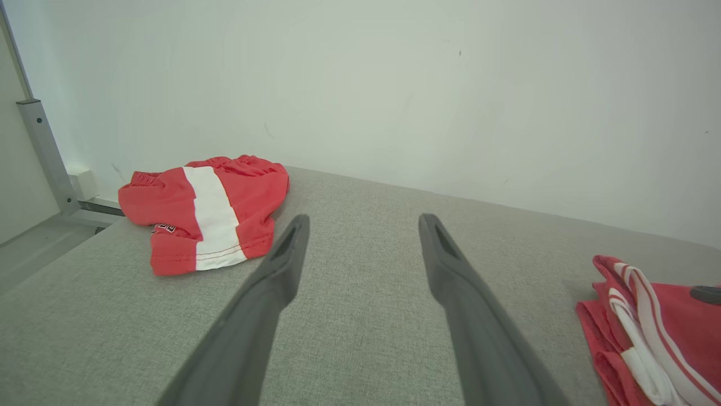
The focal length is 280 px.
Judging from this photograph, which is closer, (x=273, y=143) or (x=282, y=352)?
(x=282, y=352)

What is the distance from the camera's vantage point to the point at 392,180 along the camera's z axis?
663 mm

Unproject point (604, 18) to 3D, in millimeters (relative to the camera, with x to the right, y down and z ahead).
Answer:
(450, -365, 475)

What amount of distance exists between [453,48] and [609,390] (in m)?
0.569

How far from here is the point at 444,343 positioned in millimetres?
226

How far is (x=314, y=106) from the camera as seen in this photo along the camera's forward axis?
23.95 inches

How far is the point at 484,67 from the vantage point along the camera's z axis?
536 mm

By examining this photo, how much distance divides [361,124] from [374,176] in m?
0.125

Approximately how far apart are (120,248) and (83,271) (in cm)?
3.8

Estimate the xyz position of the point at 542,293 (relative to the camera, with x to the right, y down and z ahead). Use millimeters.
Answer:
(191, 83, 284)

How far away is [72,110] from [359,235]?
2.907 ft

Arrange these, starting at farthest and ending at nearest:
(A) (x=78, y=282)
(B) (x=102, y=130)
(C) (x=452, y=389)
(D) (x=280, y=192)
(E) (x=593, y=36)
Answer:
1. (B) (x=102, y=130)
2. (E) (x=593, y=36)
3. (D) (x=280, y=192)
4. (A) (x=78, y=282)
5. (C) (x=452, y=389)

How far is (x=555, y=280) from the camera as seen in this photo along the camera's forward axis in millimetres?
304

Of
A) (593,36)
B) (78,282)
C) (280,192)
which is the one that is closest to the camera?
(78,282)

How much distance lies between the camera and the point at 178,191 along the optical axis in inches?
13.59

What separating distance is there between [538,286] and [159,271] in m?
0.381

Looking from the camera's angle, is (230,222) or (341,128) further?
(341,128)

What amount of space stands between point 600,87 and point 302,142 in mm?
635

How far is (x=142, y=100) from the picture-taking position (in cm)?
64.5

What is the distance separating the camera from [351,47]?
54.8cm

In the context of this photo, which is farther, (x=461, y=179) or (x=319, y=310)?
(x=461, y=179)

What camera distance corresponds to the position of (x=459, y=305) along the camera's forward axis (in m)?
0.074

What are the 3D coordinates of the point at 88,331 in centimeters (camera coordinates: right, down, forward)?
(-21.4, 9.1, 20.3)
